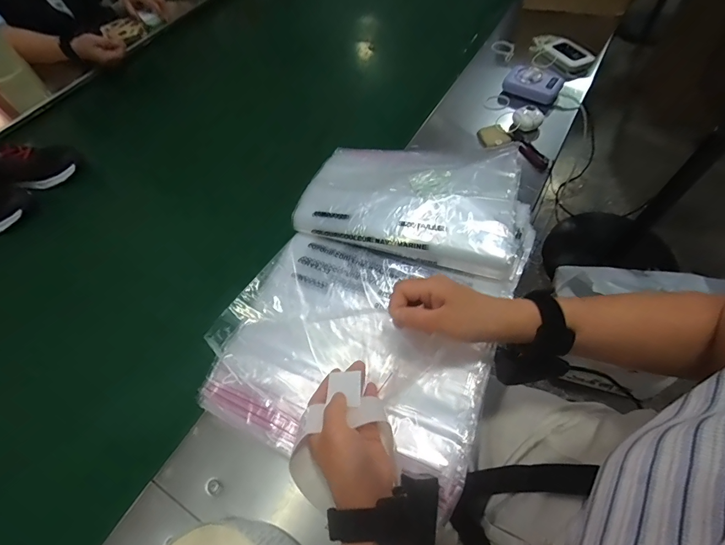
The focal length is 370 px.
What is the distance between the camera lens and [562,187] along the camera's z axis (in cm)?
138.6

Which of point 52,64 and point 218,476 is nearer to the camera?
point 218,476

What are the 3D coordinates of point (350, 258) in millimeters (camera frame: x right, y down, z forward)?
(-16, -18, 484)

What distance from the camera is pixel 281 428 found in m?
0.39

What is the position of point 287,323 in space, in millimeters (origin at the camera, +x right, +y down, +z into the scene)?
(-90, 61, 445)

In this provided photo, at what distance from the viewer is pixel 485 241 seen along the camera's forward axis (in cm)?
44.0

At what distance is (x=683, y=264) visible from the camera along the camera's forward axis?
1276 mm

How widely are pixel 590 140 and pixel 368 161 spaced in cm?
128.5

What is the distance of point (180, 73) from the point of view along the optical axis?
1.21 meters

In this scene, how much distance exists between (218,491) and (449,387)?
0.27 meters

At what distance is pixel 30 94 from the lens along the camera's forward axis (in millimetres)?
836

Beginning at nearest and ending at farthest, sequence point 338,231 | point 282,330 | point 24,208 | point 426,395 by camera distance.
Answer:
point 426,395 < point 282,330 < point 338,231 < point 24,208

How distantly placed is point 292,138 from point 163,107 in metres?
0.45

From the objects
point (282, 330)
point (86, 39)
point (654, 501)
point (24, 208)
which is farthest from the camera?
point (86, 39)

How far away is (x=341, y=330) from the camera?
0.44m

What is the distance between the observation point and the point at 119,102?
46.98 inches

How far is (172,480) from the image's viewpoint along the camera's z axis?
0.40 m

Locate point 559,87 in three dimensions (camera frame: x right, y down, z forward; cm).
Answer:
(36.1, -33.9, 67.6)

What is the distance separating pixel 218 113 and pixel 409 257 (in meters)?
1.10

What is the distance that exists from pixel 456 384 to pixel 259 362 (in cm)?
22.2

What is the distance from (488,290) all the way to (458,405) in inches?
5.73

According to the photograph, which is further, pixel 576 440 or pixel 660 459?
pixel 576 440

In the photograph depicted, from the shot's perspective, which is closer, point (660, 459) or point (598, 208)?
point (660, 459)
